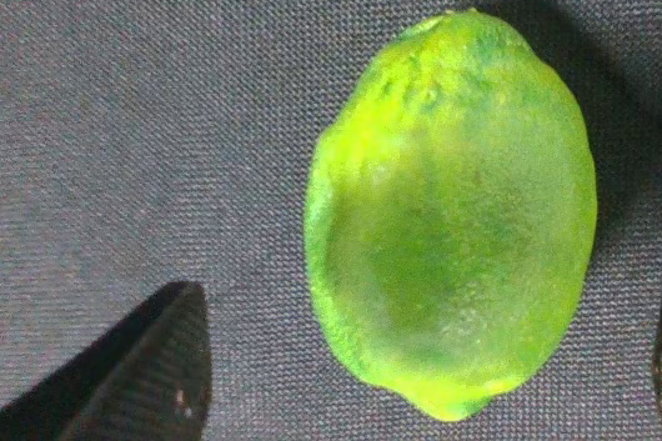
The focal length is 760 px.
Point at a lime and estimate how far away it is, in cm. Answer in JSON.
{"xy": [451, 206], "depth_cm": 14.2}
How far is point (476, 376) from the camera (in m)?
0.151
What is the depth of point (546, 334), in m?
0.152
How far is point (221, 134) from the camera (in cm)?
20.3
